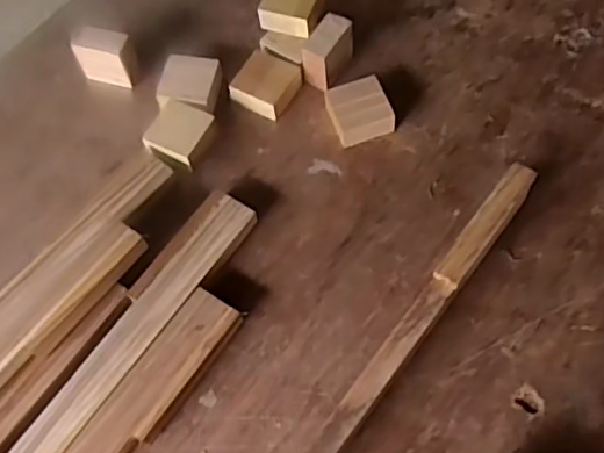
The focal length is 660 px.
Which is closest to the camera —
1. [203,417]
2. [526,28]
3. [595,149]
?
[203,417]

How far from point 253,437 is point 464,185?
13.26 inches

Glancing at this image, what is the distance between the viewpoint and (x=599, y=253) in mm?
652

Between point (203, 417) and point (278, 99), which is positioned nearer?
point (203, 417)

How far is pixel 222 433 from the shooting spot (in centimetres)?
61.1

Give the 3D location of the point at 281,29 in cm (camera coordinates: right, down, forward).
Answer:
(-2.3, -22.6, 76.2)

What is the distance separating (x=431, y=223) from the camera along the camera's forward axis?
0.684 m

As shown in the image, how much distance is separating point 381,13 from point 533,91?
0.208 meters

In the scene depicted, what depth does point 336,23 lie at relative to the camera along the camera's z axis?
73.9cm

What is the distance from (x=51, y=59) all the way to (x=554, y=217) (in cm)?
61.5

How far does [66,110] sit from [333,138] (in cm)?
32.0

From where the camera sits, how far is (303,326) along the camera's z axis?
0.652 meters

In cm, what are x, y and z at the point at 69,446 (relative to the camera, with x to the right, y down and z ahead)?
(-21.1, 19.9, 59.8)

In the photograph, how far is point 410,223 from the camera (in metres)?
0.683

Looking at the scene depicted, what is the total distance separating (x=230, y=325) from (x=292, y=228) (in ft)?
0.414

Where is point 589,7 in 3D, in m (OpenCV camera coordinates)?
(0.343, -0.261, 0.786)

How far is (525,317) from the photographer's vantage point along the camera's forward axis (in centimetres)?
63.2

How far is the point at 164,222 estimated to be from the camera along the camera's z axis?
70.1 cm

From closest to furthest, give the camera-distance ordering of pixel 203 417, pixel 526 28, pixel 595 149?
pixel 203 417 < pixel 595 149 < pixel 526 28

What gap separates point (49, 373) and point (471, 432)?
0.395m

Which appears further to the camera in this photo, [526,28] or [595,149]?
[526,28]

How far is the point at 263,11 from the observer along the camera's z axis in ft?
2.492
